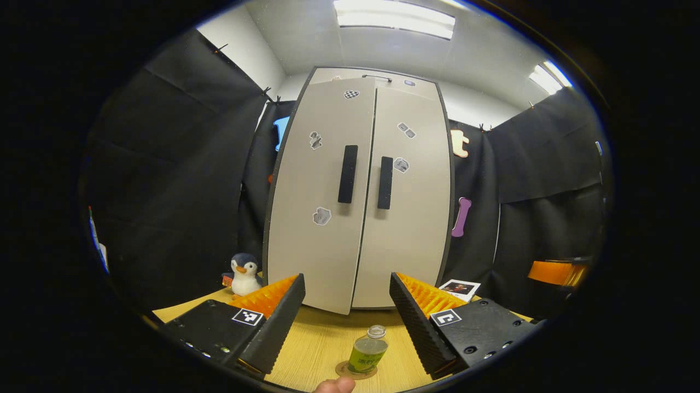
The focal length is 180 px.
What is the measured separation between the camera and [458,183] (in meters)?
1.022

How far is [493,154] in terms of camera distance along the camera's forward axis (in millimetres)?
927

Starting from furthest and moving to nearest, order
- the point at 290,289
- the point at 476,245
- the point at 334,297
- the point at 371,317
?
the point at 476,245, the point at 371,317, the point at 334,297, the point at 290,289

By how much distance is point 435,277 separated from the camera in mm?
440

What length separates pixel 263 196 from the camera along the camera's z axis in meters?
1.142

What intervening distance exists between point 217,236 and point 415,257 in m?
1.075

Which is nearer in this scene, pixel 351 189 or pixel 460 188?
pixel 351 189

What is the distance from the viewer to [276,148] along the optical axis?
1210mm

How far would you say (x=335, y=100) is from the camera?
1.536 feet

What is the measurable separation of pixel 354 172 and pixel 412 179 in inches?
6.06

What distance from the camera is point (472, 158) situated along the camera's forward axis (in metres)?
1.001

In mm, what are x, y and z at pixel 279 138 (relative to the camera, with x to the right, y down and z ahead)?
(-577, -545, 1217)

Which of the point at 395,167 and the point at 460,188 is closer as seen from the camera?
the point at 395,167

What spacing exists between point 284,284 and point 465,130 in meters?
1.417

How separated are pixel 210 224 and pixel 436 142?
3.850 feet

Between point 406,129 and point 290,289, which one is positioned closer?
point 290,289

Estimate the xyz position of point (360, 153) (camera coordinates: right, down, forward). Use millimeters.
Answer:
(17, -135, 439)

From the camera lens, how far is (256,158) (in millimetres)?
1157

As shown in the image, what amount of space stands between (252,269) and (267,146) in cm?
103.8

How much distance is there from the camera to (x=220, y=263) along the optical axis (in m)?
0.811

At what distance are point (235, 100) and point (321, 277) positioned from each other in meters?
1.269

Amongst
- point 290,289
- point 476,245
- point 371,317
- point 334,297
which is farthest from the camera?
point 476,245

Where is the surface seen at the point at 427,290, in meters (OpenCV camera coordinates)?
(0.054, 0.076, 0.105)
